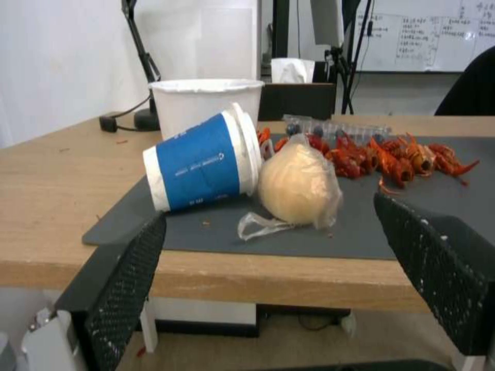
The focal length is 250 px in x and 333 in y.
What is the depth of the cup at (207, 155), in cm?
27.2
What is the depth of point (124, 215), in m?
0.291
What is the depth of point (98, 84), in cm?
83.8
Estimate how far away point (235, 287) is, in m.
0.214
